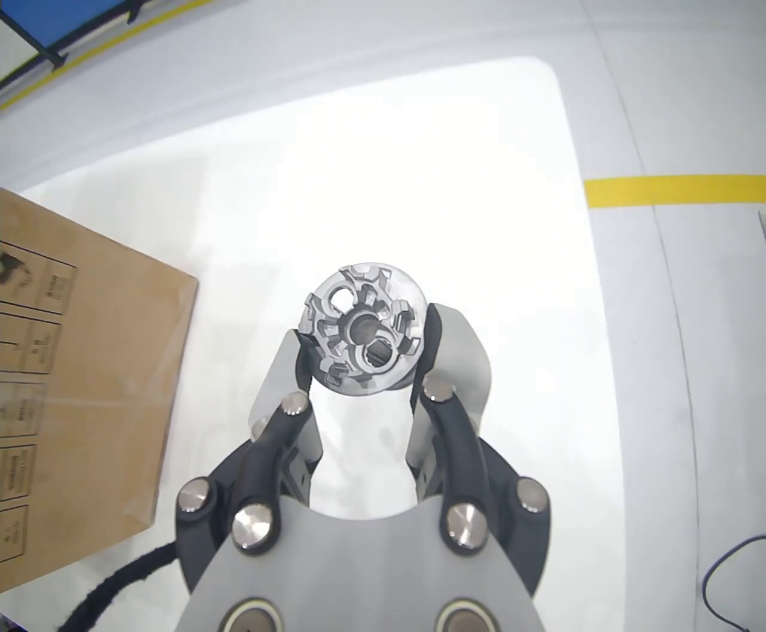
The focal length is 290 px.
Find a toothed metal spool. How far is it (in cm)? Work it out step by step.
Location: (362, 321)
Edges: (354, 395), (368, 263)
Span in pixels = √((368 − 354)² + (395 − 263)²) = 133 px
True span ≈ 5.3 cm
Distance from the camera = focal length × true span / span in pixels = 290 × 5.3 / 133 = 11.6 cm
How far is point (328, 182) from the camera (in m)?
0.27
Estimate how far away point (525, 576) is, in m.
0.06
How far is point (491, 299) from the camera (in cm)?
21.8
